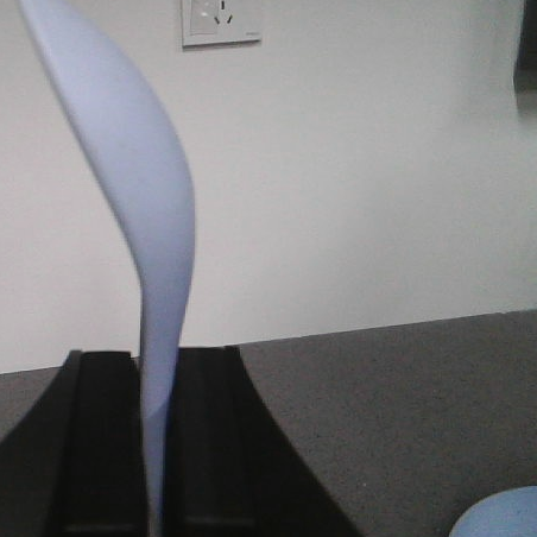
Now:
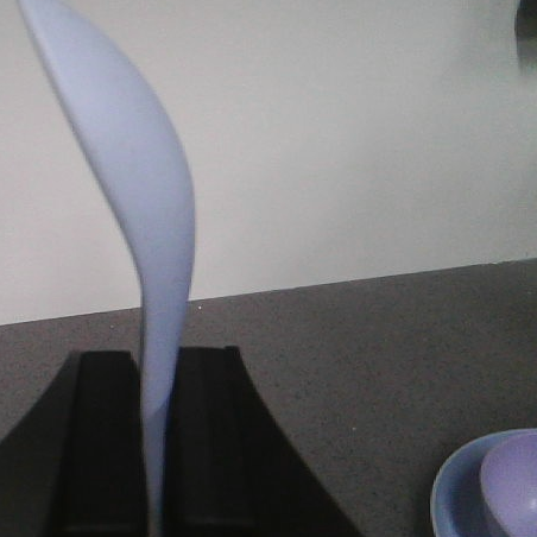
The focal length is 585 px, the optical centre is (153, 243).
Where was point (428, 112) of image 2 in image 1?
[431, 163]
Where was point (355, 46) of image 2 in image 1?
[358, 101]
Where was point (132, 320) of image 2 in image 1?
hidden
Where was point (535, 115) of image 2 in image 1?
out of view
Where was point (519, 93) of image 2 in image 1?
[521, 145]
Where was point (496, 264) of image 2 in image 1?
[504, 313]
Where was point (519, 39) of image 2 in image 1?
[519, 92]
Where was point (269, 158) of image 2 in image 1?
[275, 208]
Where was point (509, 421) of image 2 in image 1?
[521, 476]
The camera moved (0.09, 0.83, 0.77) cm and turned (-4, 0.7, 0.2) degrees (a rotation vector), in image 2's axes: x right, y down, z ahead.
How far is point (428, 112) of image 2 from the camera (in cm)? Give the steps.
In image 1: (431, 163)
Lens distortion: small
Without the rotation = (431, 163) rotated by (4, -0.7, -0.2) degrees = (425, 121)
Shift in y = 121 - 112 = 9 px, too small to triangulate
Estimated depth: about 68.3 cm
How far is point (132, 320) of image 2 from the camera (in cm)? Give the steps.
In image 1: hidden, so can't triangulate
Estimated depth: about 70.3 cm
